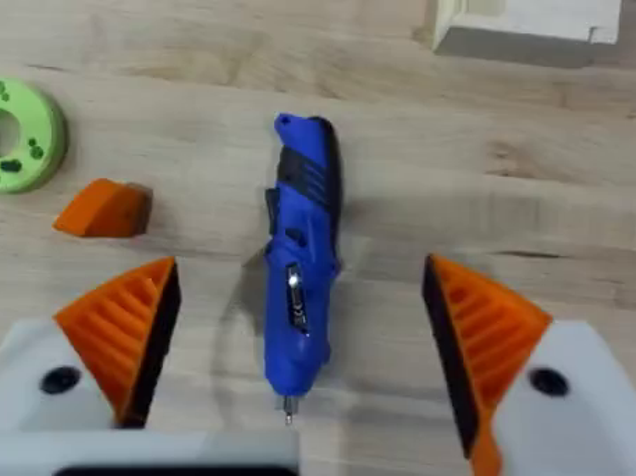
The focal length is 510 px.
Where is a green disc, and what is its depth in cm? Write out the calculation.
Location: (11, 173)
Edge pixels: (4, 78), (4, 191)
Span in pixels = 191 − 78 = 113 px
Physical span ≈ 8.5 cm
Depth = focal length × physical span ÷ span in pixels = 510 × 8.5 ÷ 113 = 38.4 cm
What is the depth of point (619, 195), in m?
0.391
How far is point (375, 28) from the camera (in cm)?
39.6
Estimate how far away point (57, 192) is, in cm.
40.2
